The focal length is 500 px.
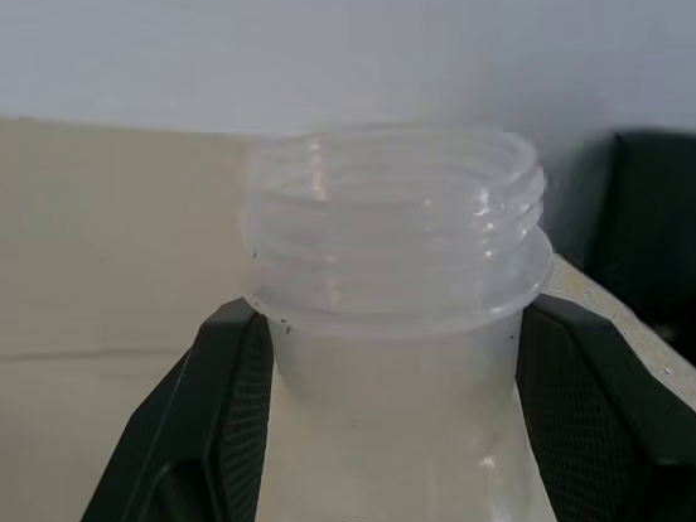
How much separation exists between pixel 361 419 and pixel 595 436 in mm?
37

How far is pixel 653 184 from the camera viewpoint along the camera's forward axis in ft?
2.597

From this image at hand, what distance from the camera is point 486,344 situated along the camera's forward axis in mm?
80

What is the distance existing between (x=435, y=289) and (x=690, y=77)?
0.935 meters

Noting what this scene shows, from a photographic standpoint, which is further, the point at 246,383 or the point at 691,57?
the point at 691,57

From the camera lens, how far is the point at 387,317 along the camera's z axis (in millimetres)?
74

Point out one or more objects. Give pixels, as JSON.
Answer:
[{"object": "larger clear flask", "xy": [392, 237]}]

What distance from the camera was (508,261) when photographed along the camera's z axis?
0.079 m

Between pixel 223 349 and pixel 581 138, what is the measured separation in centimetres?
84.7

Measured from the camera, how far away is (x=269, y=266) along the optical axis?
8.1 centimetres

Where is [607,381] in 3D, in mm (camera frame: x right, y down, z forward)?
(34, 16, 65)

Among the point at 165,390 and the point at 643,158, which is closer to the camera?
the point at 165,390

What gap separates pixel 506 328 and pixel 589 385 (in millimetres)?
16

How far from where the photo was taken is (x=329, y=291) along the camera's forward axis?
0.076 metres

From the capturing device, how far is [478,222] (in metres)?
0.076

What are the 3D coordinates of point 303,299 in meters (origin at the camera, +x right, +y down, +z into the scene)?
(-0.007, 0.006, 0.078)

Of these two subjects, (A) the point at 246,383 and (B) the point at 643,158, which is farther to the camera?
(B) the point at 643,158

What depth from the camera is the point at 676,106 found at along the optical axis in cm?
81.1
